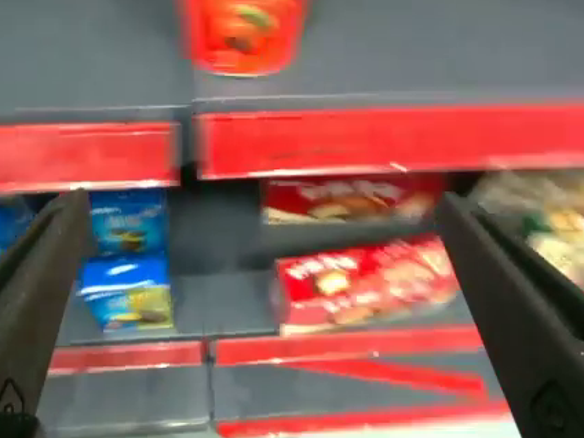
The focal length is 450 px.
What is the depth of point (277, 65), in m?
0.28
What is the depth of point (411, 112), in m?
0.27
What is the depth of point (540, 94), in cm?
27.6
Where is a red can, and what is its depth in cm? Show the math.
Position in the image: (243, 21)
Edges: (186, 23), (302, 23)
Size in the image = 302 - 186 = 116 px
Actual size: about 6.7 cm
Depth = focal length * actual size / size in the image = 450 * 6.7 / 116 = 26.0 cm
